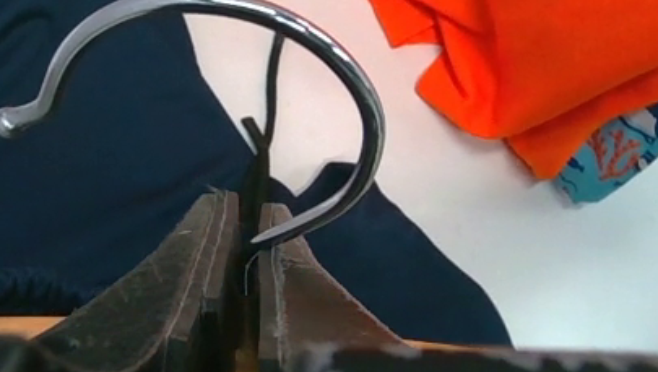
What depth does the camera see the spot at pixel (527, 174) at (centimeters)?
55.3
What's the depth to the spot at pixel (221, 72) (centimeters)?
45.1
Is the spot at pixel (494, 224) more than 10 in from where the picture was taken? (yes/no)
Yes
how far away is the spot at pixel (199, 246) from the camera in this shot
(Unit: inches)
4.3
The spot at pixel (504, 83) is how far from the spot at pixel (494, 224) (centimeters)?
10.6
